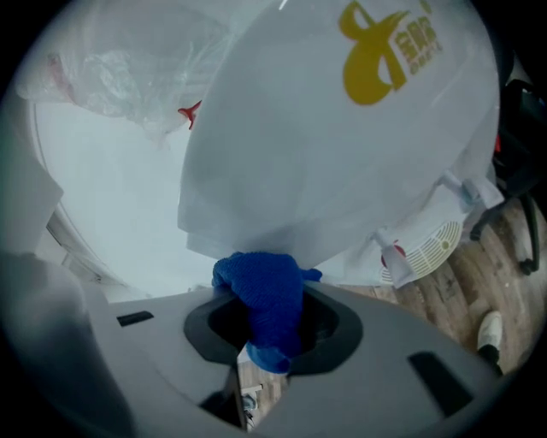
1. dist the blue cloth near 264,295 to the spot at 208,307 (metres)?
0.032m or so.
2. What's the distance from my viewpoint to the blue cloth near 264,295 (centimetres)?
Roughly 6.8cm from the viewpoint.
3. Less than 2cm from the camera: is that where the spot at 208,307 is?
No.
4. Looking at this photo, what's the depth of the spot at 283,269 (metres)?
Roughly 0.080m from the viewpoint.
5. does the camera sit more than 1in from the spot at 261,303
Yes.
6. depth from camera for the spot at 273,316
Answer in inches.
The depth is 2.5in.
